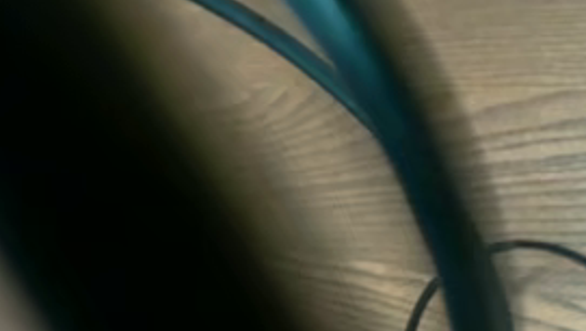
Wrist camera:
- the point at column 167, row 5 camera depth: 0.695 metres.
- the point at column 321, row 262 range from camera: 0.470 metres.
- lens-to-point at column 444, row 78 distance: 0.452 metres.
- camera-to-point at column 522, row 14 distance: 0.428 metres.
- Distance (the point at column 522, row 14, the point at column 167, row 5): 0.375 metres.
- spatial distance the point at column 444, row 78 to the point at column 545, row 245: 0.136 metres.
